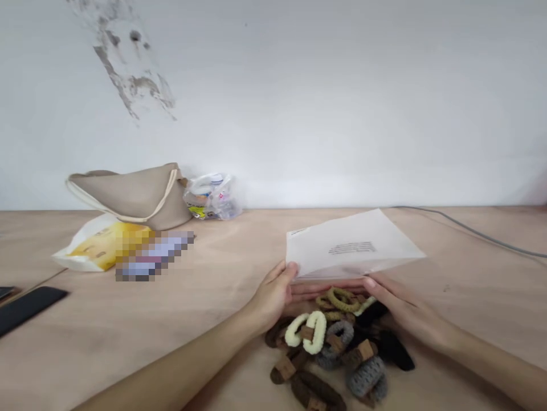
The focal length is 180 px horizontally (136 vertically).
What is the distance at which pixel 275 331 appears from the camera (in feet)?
0.78

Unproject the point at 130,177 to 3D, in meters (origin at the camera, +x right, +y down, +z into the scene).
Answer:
(-0.361, -0.096, 0.488)

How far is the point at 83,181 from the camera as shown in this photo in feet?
1.56

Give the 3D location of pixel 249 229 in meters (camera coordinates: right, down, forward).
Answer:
(-0.063, 0.086, 0.495)

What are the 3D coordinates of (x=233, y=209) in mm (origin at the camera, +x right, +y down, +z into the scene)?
(-119, 15, 557)

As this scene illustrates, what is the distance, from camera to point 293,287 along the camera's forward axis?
0.28 metres

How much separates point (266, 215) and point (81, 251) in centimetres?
40.9

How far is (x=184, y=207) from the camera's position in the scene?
555 mm

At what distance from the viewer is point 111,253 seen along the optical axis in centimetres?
41.6

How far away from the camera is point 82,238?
1.343 ft

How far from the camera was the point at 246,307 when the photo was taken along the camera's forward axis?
223mm

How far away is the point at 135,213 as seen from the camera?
496 millimetres

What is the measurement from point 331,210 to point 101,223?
58.6 cm

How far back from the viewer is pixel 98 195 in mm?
481
